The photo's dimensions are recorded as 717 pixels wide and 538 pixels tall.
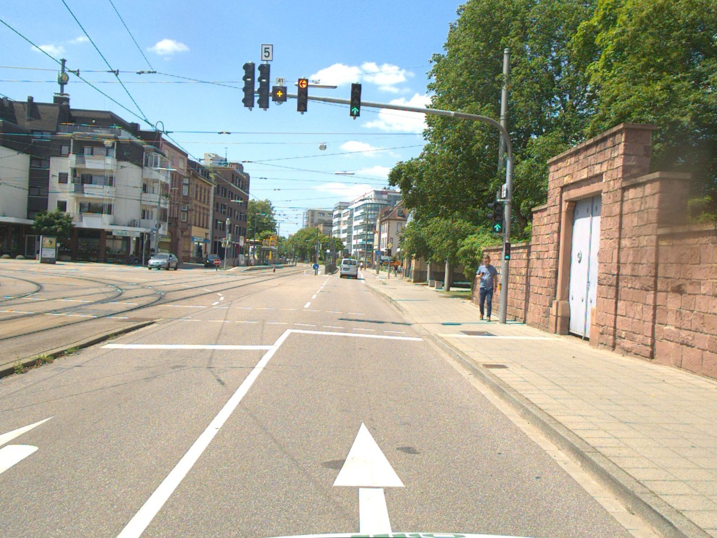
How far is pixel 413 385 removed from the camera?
8930 mm

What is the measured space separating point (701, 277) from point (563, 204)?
6.83m

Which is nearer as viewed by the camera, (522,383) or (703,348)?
(522,383)

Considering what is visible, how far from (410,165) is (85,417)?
25136 millimetres

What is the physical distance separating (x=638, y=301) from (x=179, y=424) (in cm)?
832

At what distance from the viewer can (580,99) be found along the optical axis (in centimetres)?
2791

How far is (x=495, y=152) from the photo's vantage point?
3021cm

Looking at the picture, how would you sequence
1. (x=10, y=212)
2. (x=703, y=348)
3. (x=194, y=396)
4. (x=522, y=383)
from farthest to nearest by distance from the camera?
(x=10, y=212), (x=703, y=348), (x=522, y=383), (x=194, y=396)

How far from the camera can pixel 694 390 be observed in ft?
27.3

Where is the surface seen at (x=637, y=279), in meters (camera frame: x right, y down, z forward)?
(4.66, 0.17, 12.00)

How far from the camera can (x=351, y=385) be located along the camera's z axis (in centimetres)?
870

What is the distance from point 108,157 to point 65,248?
10.2 metres

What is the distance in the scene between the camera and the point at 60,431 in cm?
623

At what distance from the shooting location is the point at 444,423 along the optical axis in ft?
22.7

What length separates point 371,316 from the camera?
65.7ft

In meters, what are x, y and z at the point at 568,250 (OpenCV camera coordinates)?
(4.78, -0.39, 16.34)

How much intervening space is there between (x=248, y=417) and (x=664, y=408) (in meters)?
4.08

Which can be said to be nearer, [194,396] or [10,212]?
[194,396]

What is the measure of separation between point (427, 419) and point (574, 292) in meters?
9.99

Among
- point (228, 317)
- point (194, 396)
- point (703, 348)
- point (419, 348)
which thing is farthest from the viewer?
point (228, 317)

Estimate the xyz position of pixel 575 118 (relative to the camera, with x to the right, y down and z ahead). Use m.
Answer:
(8.65, -5.73, 28.65)

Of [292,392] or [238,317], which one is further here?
[238,317]

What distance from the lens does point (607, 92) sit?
19.7m
